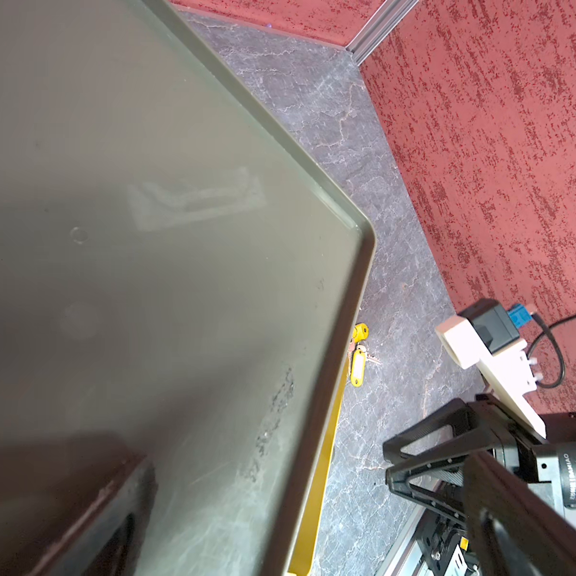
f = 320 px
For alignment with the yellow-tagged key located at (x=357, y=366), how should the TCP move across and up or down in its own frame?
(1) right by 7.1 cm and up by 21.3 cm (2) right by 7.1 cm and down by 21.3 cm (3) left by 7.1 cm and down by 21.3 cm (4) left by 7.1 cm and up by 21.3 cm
2
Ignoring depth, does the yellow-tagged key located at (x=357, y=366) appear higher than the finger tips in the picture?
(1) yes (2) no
1
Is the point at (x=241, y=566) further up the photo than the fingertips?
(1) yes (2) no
2
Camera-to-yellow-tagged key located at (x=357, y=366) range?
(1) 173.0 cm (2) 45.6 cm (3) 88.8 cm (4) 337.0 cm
2
